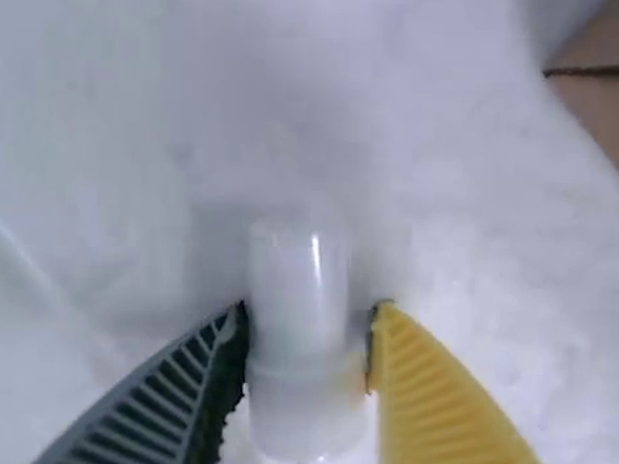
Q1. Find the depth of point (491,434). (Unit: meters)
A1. 0.091 m

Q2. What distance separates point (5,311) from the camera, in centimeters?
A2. 13.1 cm

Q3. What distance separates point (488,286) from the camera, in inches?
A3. 5.8 in

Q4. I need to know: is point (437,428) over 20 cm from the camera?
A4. no

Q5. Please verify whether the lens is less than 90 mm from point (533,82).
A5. no

